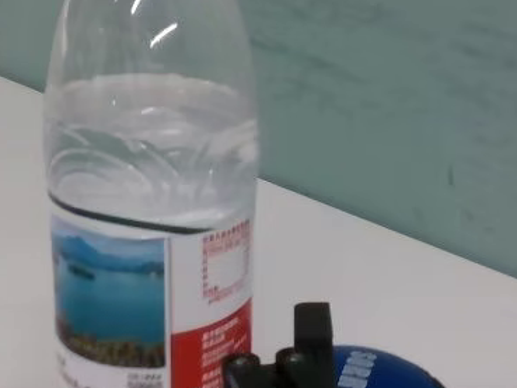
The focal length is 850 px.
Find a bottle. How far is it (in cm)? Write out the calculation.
Location: (150, 86)
Edges: (48, 184), (255, 184)
Span in the image = 255 - 48 = 207 px
Physical span ≈ 6.0 cm
Distance = focal length × physical span / span in the image = 850 × 6.0 / 207 = 24.6 cm
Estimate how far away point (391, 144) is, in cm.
55.0
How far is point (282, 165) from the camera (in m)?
0.629
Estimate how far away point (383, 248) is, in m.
0.533
